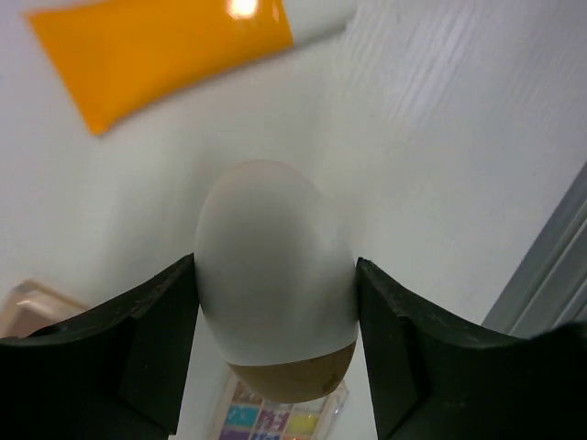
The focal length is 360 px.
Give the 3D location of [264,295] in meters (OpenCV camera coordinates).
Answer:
(-0.011, 0.026, 0.124)

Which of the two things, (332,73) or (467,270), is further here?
(467,270)

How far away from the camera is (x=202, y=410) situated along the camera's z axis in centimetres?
22.0

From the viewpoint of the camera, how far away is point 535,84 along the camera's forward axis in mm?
173

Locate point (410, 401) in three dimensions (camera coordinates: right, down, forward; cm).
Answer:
(2.5, 4.0, 7.9)

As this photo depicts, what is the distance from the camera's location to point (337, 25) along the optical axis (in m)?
0.15

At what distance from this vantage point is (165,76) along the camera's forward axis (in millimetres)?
147

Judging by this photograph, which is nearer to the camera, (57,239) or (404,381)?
(404,381)

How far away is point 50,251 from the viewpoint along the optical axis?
174mm

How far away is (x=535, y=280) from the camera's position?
0.22m

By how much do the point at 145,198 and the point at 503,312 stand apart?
0.22m

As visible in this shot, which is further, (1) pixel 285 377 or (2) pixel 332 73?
(2) pixel 332 73

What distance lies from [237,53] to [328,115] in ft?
0.16

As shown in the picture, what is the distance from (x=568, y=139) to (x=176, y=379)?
0.21 metres

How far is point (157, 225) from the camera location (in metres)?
0.18

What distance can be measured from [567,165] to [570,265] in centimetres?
6.5

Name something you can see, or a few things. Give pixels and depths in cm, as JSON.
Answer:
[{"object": "orange tube", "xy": [165, 47], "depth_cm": 14.2}, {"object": "white bench", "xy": [440, 165], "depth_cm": 18.3}, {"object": "pale egg-shaped sponge", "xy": [273, 238], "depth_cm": 12.6}]

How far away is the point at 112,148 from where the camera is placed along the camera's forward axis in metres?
0.16
